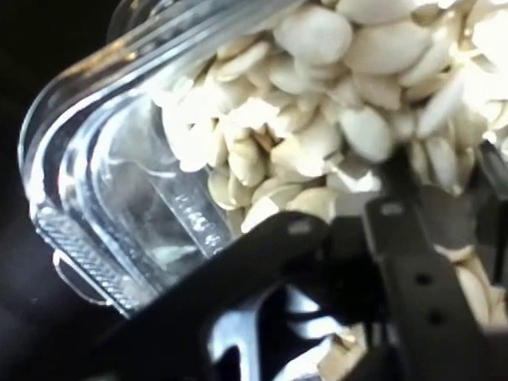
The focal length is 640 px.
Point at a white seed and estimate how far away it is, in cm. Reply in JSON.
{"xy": [390, 46], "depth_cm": 13.8}
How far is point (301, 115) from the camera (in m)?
0.147
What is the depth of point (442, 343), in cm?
8.3
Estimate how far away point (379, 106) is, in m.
0.144
